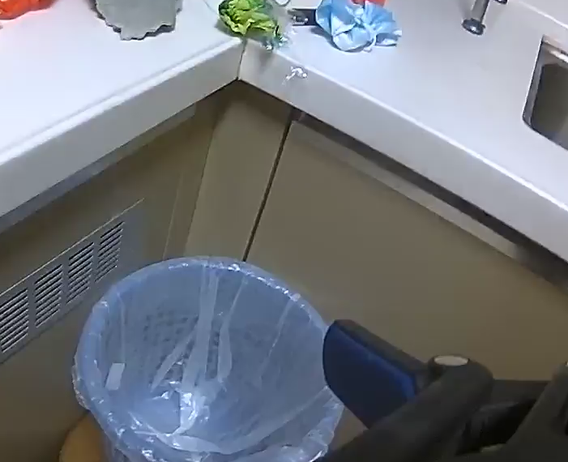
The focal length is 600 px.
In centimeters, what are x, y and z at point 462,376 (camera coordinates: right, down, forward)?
(3.1, 2.4, 9.6)

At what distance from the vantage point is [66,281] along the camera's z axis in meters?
0.472

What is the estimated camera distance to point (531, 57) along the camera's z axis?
68.9 centimetres

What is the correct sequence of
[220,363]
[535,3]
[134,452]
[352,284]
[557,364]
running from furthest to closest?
[535,3], [220,363], [352,284], [557,364], [134,452]

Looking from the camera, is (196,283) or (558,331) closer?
(558,331)

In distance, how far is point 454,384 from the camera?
9.3 cm

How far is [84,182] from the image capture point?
42.1 centimetres

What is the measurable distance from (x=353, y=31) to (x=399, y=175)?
130 millimetres

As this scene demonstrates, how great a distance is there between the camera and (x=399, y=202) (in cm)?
51.7

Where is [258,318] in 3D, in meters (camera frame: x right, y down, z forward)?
(-0.026, 0.093, 0.640)

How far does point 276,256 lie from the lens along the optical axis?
61.9cm

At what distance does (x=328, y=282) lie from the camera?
23.68 inches

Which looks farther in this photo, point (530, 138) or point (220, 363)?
point (220, 363)

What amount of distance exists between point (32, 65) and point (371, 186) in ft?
0.978

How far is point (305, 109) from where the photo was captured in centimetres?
49.0

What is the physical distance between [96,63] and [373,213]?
27.3cm

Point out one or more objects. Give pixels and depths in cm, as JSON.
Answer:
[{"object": "green wrapper", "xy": [249, 15], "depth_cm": 46.4}, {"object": "blue face mask", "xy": [357, 22], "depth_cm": 50.8}, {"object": "blue bag", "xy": [202, 366], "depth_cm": 68.7}]

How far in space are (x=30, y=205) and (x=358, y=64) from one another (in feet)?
0.974
